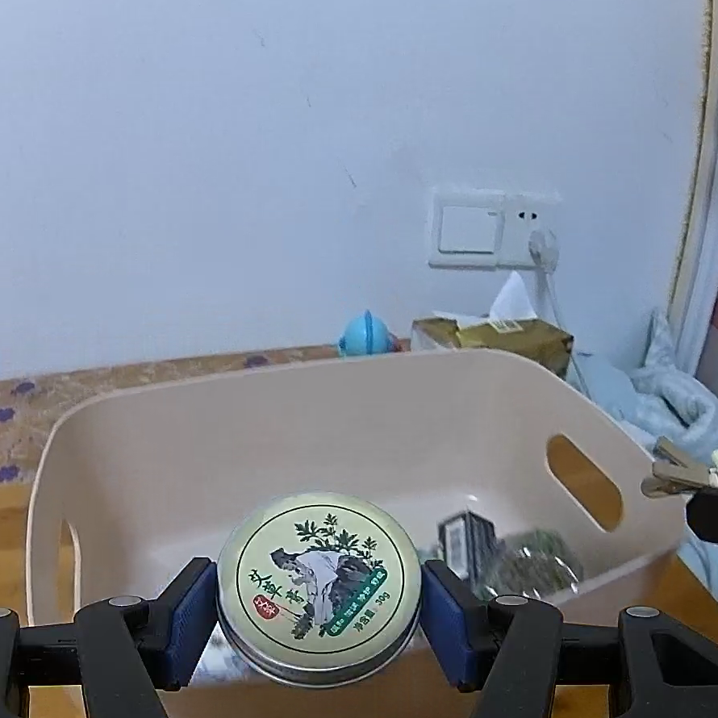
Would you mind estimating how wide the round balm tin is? 4.6 centimeters
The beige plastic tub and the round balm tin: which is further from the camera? the beige plastic tub
